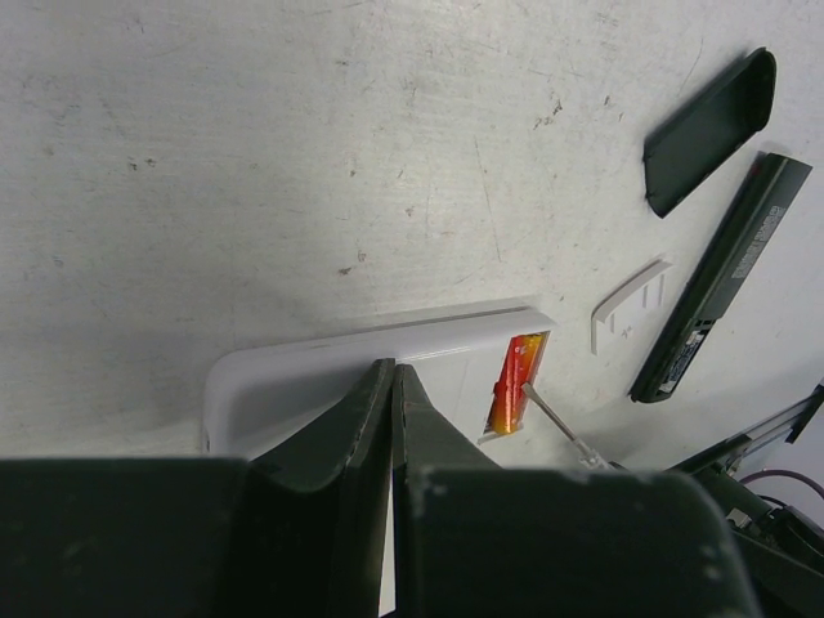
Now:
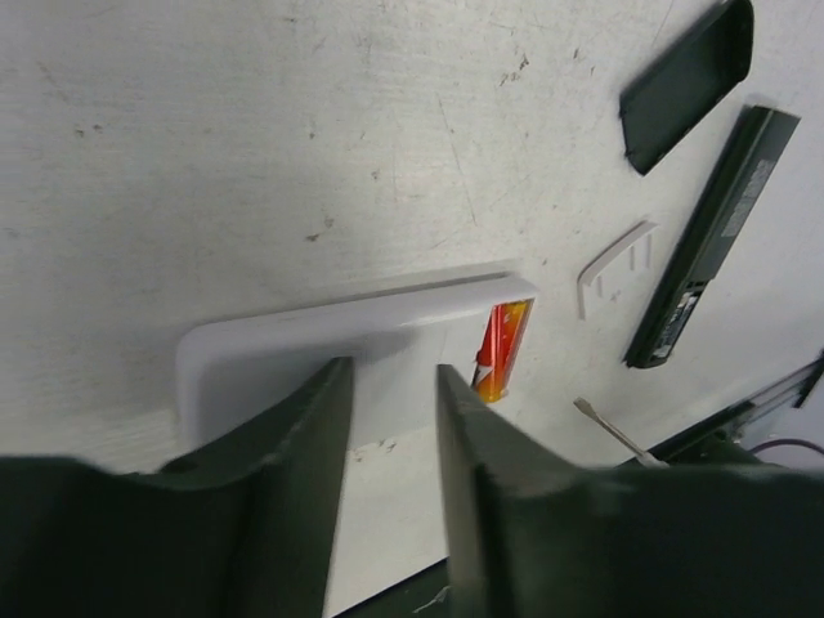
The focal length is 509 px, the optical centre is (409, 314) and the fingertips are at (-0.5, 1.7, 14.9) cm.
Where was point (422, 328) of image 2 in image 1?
[444, 358]
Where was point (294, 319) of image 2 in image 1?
[323, 351]
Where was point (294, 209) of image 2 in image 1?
[329, 243]
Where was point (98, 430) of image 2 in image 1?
[122, 453]
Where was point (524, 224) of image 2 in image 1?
[546, 261]
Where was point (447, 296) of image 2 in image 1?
[468, 328]
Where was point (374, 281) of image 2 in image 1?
[400, 313]
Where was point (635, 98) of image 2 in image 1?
[659, 143]
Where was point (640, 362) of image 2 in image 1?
[645, 396]
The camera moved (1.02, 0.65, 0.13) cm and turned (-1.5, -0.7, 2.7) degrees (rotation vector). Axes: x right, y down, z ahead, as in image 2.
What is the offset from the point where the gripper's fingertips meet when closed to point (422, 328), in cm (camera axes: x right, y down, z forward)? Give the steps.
Same point in image 1: (444, 358)
Lens distortion: small
With the camera's turn undone = (444, 358) rotated by (1.5, 0.7, -2.7) degrees = (452, 343)
Parallax in x = 452 - 422 = 30 px
Pixels from centre = 452 - 409 = 43 px
Depth = (focal length × move right - pixels from centre × move ahead) / parallax = (509 × 1.02 - 43 × 0.13) / 30 = (519.18 - 5.59) / 30 = 513.59 / 30 = 17.1 cm
Right of the camera = (x - centre x) × depth / focal length = (422 - 409) × 17.1 / 509 = 0.4 cm
Down from the camera = (y - centre y) × depth / focal length = (328 - 314) × 17.1 / 509 = 0.5 cm
Offset = (right, down, depth) - fingertips = (0.4, 0.5, 17.1) - (-0.5, 1.7, 14.9) = (0.9, -1.2, 2.2) cm
Would closing now pinch that exact spot? no
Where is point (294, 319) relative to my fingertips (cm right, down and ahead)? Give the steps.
Same point in image 1: (323, 351)
Lens distortion: small
With the camera's turn undone = (323, 351) rotated by (1.5, 0.7, -2.7) degrees = (331, 341)
Parallax in x = 331 - 294 = 37 px
Pixels from centre = 331 - 409 = -78 px
Depth = (focal length × move right - pixels from centre × move ahead) / parallax = (509 × 1.02 - (-78) × 0.13) / 37 = (519.18 - (-10.14)) / 37 = 529.32 / 37 = 14.3 cm
Right of the camera = (x - centre x) × depth / focal length = (294 - 409) × 14.3 / 509 = -3.2 cm
Down from the camera = (y - centre y) × depth / focal length = (319 - 314) × 14.3 / 509 = 0.1 cm
Offset = (right, down, depth) - fingertips = (-3.2, 0.1, 14.3) - (-0.5, 1.7, 14.9) = (-2.7, -1.6, -0.6) cm
Would closing now pinch that exact spot? maybe
